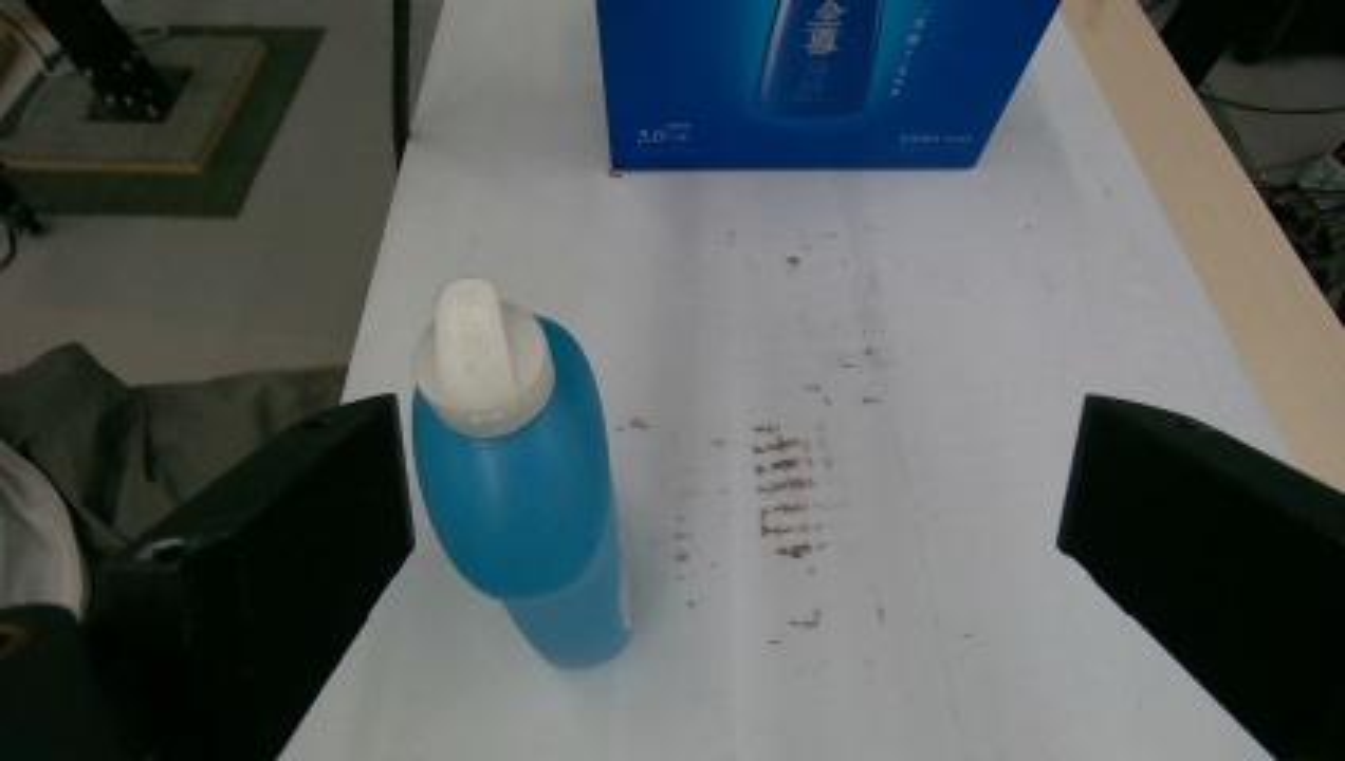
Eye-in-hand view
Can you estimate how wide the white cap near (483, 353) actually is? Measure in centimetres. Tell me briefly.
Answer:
Measured across, the white cap near (483, 353) comes to 3.2 centimetres.
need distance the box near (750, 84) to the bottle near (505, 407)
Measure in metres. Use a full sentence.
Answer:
From the box near (750, 84) to the bottle near (505, 407) it is 0.315 metres.
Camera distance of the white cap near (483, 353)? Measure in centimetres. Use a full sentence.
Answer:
The distance from the camera to the white cap near (483, 353) is 16.2 centimetres.
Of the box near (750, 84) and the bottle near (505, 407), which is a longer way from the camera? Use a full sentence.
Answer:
Measured from the camera, the farther of the box near (750, 84) and the bottle near (505, 407) is the box.
